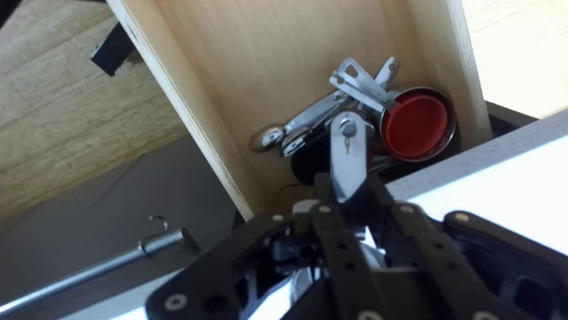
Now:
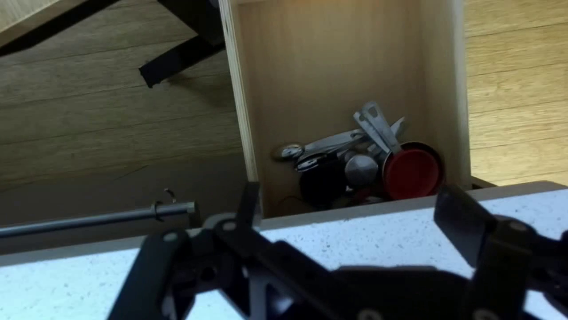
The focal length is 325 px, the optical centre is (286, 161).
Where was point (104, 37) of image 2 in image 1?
[42, 32]
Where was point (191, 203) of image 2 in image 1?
[179, 233]
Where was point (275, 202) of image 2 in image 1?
[274, 195]
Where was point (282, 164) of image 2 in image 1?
[265, 153]
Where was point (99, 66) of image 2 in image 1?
[52, 67]
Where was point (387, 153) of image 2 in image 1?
[380, 111]
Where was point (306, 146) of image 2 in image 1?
[287, 127]
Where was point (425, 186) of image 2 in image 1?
[434, 134]
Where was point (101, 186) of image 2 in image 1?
[102, 199]
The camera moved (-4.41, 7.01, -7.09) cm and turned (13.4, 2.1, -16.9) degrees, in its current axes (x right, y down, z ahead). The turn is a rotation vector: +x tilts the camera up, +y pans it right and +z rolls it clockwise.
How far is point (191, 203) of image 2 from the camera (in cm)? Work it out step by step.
Same point in image 1: (179, 233)
Lens distortion: small
With the camera's turn undone = (179, 233) rotated by (-13.4, -2.1, 16.9) degrees = (128, 279)
Parallax in y = 279 − 203 = 76 px
Pixels from centre = 279 − 161 = 118 px
Depth = (focal length × move down − pixels from centre × move ahead) / parallax = (325 × 7.01 − 118 × (-7.09)) / 76 = (2278.25 − (-836.62)) / 76 = 3114.87 / 76 = 41.0 cm
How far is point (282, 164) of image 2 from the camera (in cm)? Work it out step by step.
Same point in image 1: (265, 153)
Lens distortion: small
With the camera's turn undone = (265, 153) rotated by (-13.4, -2.1, 16.9) degrees = (245, 221)
Parallax in y = 221 − 164 = 57 px
Pixels from centre = 221 − 161 = 60 px
Depth = (focal length × move down − pixels from centre × move ahead) / parallax = (325 × 7.01 − 60 × (-7.09)) / 57 = (2278.25 − (-425.4)) / 57 = 2703.65 / 57 = 47.4 cm
